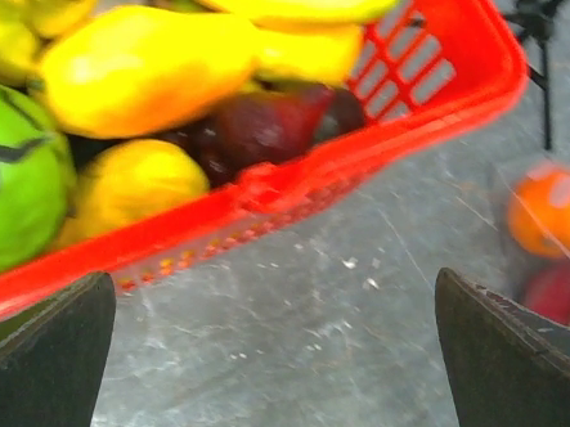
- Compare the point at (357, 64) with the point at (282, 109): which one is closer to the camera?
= point at (282, 109)
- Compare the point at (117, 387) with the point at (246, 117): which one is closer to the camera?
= point at (246, 117)
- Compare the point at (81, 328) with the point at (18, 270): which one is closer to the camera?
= point at (81, 328)
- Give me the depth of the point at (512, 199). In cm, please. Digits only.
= 48.8
